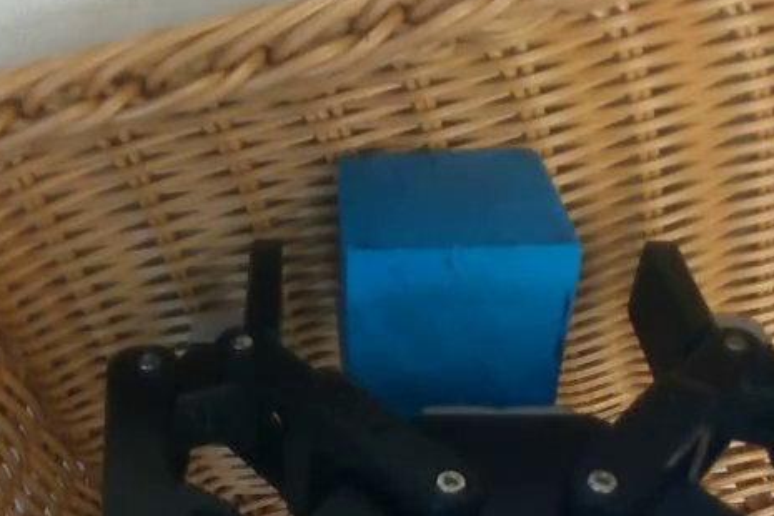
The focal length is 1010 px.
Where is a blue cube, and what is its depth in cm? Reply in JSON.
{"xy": [461, 250], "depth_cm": 21.1}
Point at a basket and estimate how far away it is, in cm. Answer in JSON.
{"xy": [14, 225], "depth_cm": 25.6}
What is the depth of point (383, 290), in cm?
21.5
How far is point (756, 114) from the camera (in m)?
0.252
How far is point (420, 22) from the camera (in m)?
0.193
